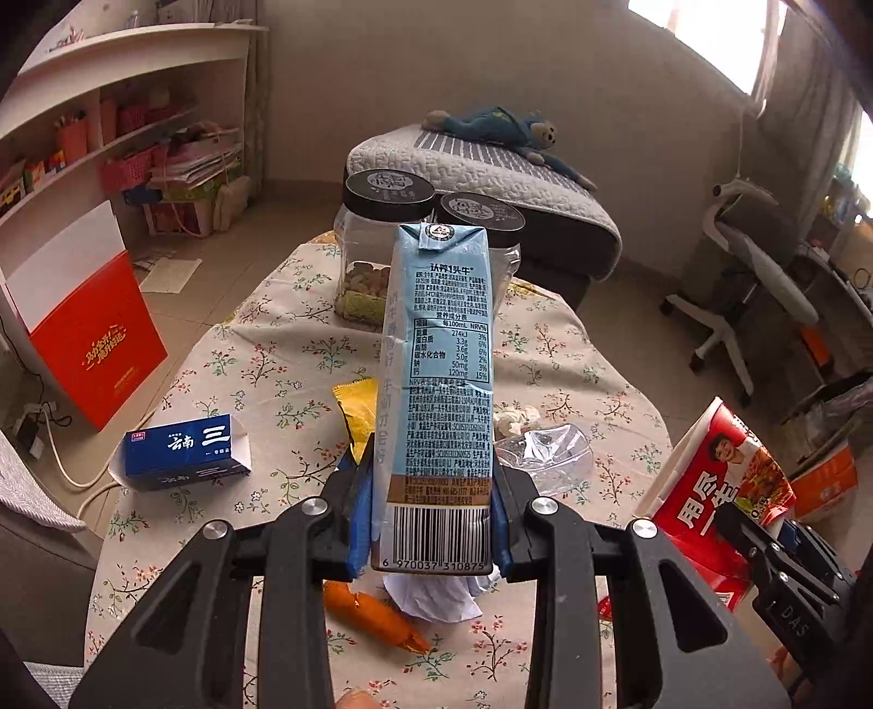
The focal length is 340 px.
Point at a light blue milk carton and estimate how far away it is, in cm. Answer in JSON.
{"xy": [440, 382], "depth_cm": 9.5}
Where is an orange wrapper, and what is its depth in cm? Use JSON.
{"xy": [370, 614], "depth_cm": 18.3}
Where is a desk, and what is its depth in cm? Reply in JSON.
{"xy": [262, 349], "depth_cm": 34.5}
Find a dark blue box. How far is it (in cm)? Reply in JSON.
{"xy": [183, 453], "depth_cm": 19.6}
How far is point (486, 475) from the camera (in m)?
0.088
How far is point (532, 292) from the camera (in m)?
0.499
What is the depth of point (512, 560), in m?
0.064
